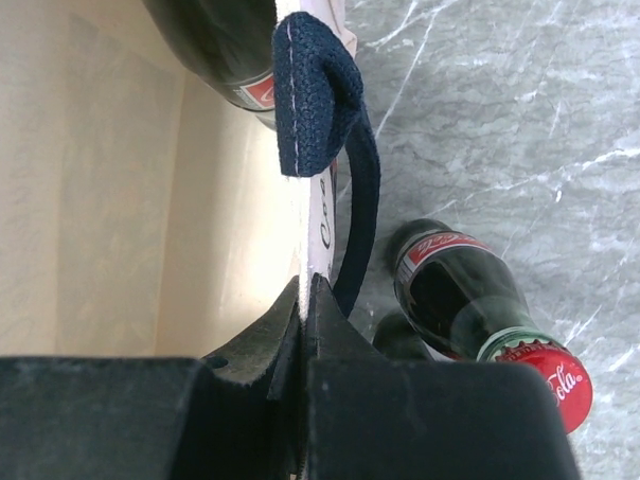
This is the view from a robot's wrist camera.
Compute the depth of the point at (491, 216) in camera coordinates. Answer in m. 0.345
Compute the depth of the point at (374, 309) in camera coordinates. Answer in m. 0.364
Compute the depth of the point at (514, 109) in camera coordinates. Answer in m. 0.332
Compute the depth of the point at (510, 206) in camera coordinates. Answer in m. 0.342
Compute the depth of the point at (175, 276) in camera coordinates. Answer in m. 0.370
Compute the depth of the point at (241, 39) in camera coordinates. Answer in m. 0.157
